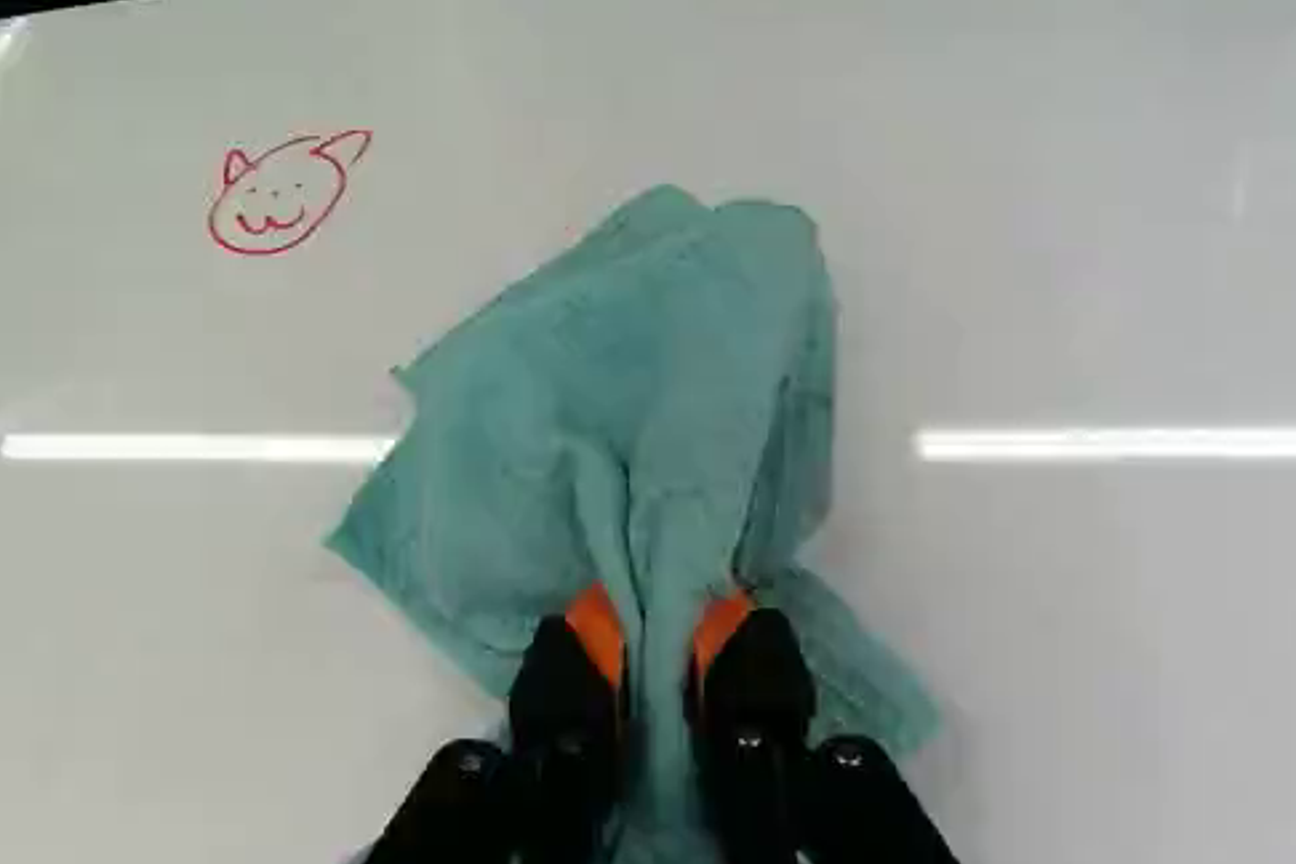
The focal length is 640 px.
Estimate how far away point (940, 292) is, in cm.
24.2
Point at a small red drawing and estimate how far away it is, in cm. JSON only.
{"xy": [276, 196], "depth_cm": 28.4}
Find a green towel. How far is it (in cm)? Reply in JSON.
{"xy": [620, 428], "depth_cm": 15.7}
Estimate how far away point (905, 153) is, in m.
0.26
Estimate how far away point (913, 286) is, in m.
0.24
